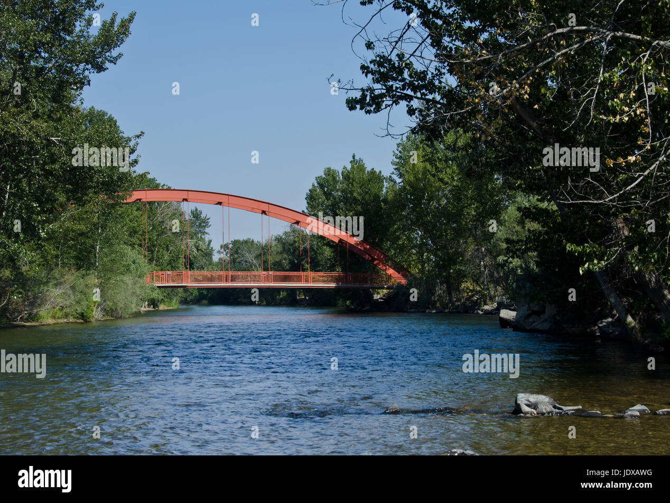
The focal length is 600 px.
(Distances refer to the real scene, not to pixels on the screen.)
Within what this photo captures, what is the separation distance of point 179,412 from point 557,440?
7.13 metres

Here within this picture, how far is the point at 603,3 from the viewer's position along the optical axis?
43.9 ft

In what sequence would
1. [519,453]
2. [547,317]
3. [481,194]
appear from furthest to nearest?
1. [481,194]
2. [547,317]
3. [519,453]

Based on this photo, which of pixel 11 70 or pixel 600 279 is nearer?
pixel 600 279

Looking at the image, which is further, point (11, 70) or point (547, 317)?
point (547, 317)

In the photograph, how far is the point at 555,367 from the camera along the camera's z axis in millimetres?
17406

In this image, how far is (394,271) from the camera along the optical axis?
63.6 metres

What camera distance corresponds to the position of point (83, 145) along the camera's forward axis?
84.0ft

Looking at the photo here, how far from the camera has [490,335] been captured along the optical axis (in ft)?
96.9

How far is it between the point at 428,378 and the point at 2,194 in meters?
20.5

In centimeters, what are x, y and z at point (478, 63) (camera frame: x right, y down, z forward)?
(308, -402, 1286)

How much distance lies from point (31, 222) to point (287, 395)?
1813cm

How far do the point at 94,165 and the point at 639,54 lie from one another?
858 inches

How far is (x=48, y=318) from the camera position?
3791 cm

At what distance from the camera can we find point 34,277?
3503 cm

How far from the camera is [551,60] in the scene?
39.9ft

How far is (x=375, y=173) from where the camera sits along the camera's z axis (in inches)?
2938

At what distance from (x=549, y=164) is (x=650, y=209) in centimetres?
311

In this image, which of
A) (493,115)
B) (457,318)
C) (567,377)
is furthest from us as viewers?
(457,318)

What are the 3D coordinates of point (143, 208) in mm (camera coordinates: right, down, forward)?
(-22272, -5055, 69939)

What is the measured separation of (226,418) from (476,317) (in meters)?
38.8

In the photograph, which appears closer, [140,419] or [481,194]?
[140,419]

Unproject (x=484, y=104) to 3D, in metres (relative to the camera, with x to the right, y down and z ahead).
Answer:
(3.16, -3.10, 12.70)
